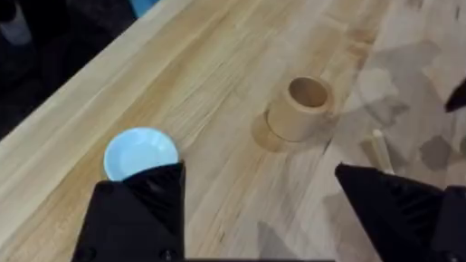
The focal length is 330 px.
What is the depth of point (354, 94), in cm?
44.8
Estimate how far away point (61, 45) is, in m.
1.183
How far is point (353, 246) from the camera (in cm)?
33.8
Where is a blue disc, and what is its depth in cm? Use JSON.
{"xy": [139, 151], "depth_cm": 37.2}
